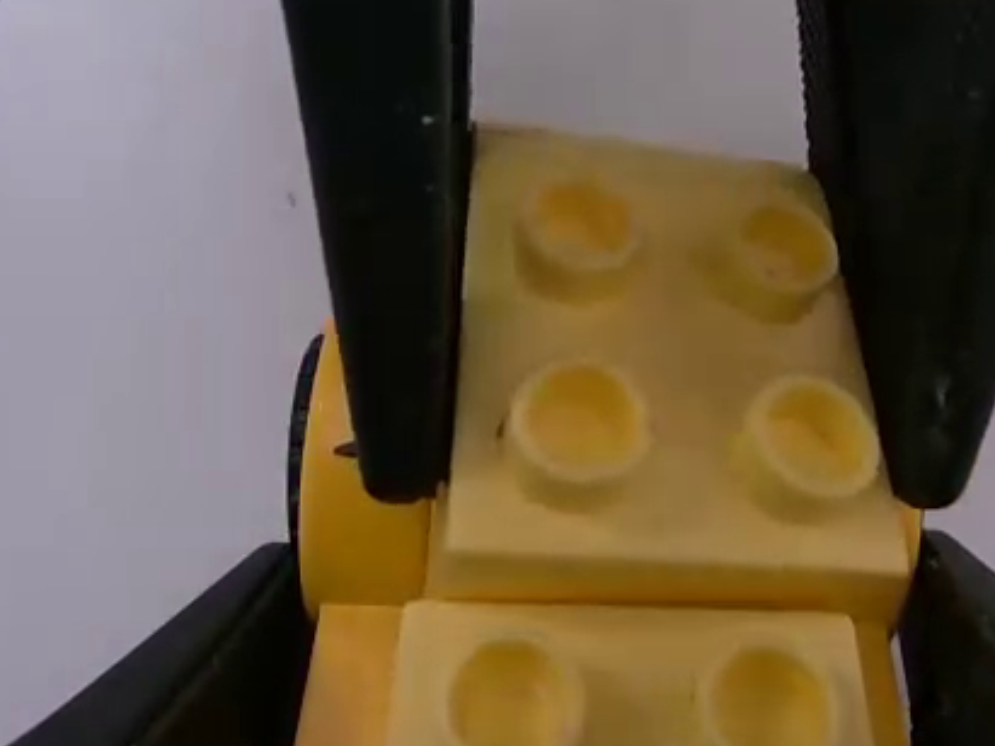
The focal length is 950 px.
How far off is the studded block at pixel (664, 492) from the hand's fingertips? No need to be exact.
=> 4 centimetres
